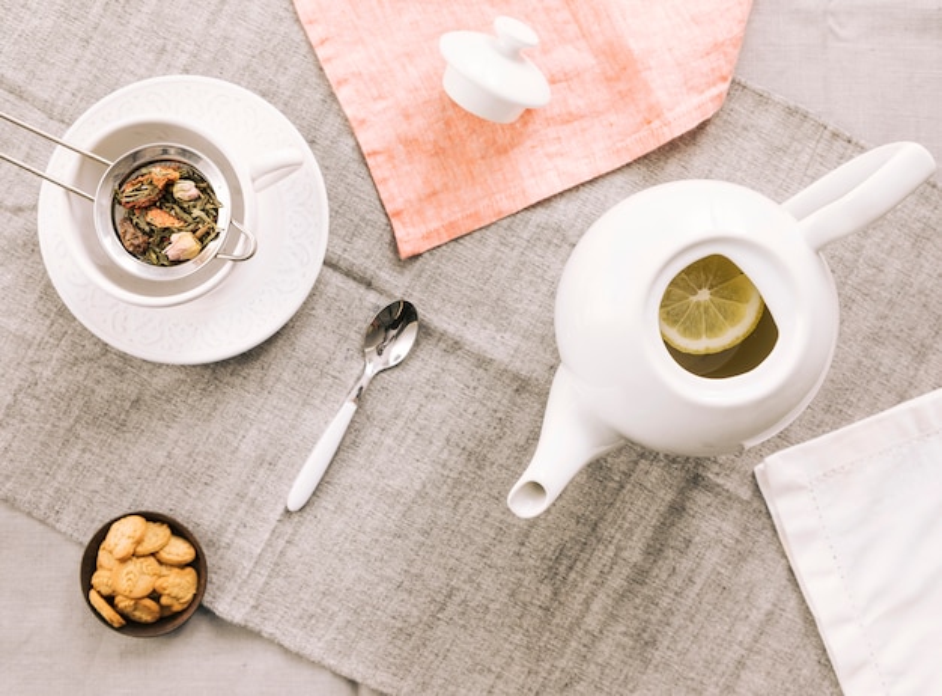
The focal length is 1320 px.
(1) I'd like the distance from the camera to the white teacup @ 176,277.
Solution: Depth: 67.1 cm.
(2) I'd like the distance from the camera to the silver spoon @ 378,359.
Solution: Depth: 73.8 cm.
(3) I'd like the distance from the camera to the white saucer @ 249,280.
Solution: Depth: 70.2 cm.
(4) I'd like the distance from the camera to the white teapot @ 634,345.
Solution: Depth: 59.0 cm.
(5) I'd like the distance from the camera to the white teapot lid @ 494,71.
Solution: Depth: 70.2 cm.
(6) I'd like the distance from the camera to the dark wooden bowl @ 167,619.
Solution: Depth: 73.2 cm.
